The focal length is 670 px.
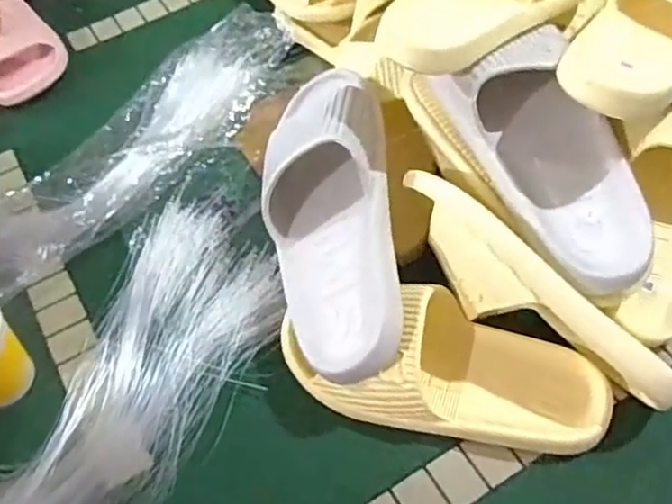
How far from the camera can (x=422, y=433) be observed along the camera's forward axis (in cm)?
50.7

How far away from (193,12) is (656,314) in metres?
0.623

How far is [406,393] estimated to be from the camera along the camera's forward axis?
491 millimetres

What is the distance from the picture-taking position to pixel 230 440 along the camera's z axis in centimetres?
51.8

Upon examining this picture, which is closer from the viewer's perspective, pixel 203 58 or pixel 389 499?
pixel 389 499

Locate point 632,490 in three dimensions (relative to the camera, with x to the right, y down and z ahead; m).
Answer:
(0.216, 0.174, 0.488)

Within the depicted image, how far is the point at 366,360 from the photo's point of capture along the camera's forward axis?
1.557 feet

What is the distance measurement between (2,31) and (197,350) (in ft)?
1.549

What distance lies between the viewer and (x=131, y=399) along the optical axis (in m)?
0.529

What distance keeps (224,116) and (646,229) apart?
41.9cm

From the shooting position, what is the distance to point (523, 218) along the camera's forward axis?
49.7 cm

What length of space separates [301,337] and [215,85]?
0.327 meters

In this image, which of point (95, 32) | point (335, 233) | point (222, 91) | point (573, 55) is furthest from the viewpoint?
point (95, 32)

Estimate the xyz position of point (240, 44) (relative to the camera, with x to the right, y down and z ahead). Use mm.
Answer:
(-107, -233, 753)

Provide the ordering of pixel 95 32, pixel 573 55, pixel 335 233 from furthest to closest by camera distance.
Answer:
pixel 95 32 > pixel 335 233 > pixel 573 55

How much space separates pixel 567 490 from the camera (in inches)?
19.27

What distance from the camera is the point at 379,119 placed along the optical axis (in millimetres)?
563

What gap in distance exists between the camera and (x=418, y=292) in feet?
1.659

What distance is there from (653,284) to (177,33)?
601mm

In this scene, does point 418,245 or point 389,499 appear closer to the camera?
point 389,499

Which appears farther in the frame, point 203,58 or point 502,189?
point 203,58

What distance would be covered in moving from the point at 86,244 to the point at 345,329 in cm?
27.4

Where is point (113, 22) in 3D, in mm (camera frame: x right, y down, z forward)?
(-273, -283, 825)
